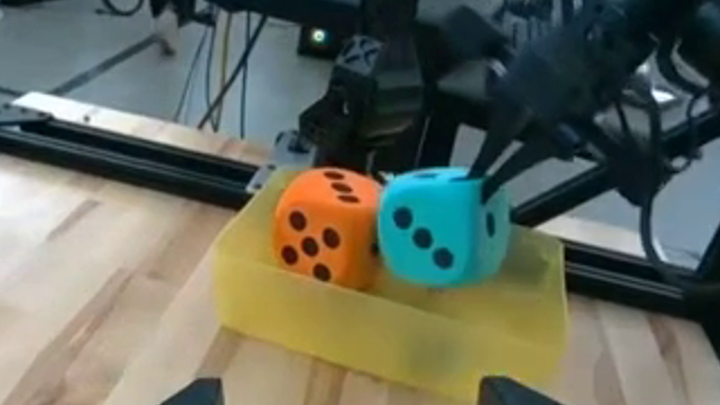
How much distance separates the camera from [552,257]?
628mm

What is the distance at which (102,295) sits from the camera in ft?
1.77

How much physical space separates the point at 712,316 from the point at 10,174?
673mm

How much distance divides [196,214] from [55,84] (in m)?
3.08

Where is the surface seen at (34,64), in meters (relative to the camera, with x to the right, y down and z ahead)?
(-1.633, -0.694, 3.591)

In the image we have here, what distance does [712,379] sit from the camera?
61.5 cm

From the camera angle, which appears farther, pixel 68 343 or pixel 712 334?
pixel 712 334

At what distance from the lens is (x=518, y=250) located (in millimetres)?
650

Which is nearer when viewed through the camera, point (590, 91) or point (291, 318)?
point (590, 91)

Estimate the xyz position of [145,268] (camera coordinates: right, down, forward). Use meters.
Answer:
(-0.178, 0.055, 0.587)

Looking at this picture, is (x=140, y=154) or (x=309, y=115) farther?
(x=140, y=154)

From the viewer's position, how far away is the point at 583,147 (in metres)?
0.49

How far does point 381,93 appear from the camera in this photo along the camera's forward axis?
0.64 metres

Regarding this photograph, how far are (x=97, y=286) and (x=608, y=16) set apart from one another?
1.328 ft

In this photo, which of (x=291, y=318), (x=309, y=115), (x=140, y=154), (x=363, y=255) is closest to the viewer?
(x=291, y=318)

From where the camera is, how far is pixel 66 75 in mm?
3542

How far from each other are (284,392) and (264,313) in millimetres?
66

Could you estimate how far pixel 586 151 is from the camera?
489 millimetres

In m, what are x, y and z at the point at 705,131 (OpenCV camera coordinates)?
(0.222, -0.044, 0.500)

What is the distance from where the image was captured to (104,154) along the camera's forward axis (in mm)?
734

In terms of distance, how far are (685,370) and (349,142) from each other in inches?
13.54

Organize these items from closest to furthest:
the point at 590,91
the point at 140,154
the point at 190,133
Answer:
the point at 590,91
the point at 140,154
the point at 190,133

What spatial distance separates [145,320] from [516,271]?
12.69 inches
